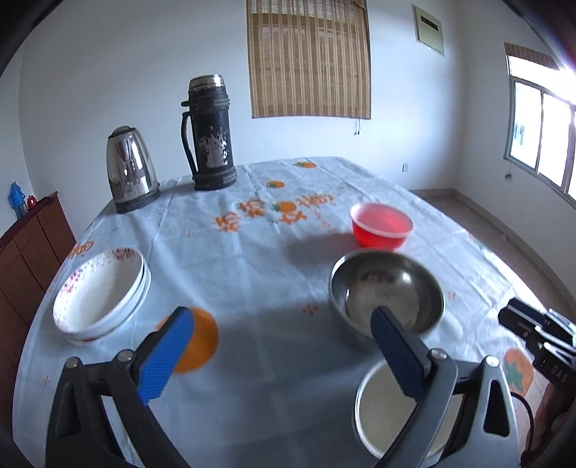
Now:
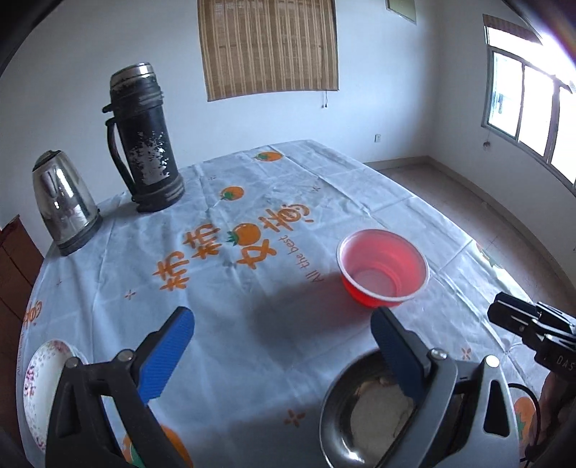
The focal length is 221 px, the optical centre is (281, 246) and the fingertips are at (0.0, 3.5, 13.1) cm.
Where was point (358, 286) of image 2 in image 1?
[365, 227]
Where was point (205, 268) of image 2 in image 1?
[253, 222]
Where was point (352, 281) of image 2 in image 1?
[360, 225]
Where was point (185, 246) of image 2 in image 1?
[238, 209]
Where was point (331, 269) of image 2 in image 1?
[346, 230]
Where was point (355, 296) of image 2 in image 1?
[362, 236]
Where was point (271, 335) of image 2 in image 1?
[299, 259]
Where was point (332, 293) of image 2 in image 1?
[345, 243]
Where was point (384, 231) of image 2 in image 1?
[385, 206]
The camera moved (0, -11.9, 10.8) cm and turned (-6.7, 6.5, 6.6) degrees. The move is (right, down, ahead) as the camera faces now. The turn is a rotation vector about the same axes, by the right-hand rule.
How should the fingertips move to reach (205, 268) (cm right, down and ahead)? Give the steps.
Match in image 1: (253, 222)
Lens distortion: small
With the camera's turn undone = (253, 222) rotated by (6.7, -6.5, -6.6) degrees = (222, 200)
Parallax in y = 200 − 268 = -68 px
Pixels from centre = 200 − 246 = -46 px
Depth = (focal length × move down − pixels from centre × move ahead) / parallax = (221 × (-11.9) − (-46) × 10.8) / (-68) = (-2629.9 − (-496.8)) / (-68) = -2133.1 / (-68) = 31.4 cm
Right of the camera ≈ -11.4 cm
Down from the camera ≈ 3.3 cm
Offset = (right, down, depth) − fingertips = (-11.4, 3.3, 31.4) − (0.0, 3.5, 13.1) = (-11.4, -0.2, 18.3) cm
Would closing now pinch that exact spot? no
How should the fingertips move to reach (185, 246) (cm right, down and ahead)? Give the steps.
Match in image 1: (238, 209)
Lens distortion: small
With the camera's turn undone = (238, 209) rotated by (6.7, -6.5, -6.6) degrees = (204, 187)
Parallax in y = 187 − 246 = -59 px
Pixels from centre = 187 − 246 = -59 px
Depth = (focal length × move down − pixels from centre × move ahead) / parallax = (221 × (-11.9) − (-59) × 10.8) / (-59) = (-2629.9 − (-637.2)) / (-59) = -1992.7 / (-59) = 33.8 cm
Right of the camera ≈ -15.7 cm
Down from the camera ≈ 0.0 cm
Offset = (right, down, depth) − fingertips = (-15.7, 0.0, 33.8) − (0.0, 3.5, 13.1) = (-15.7, -3.5, 20.7) cm
Would closing now pinch that exact spot? no
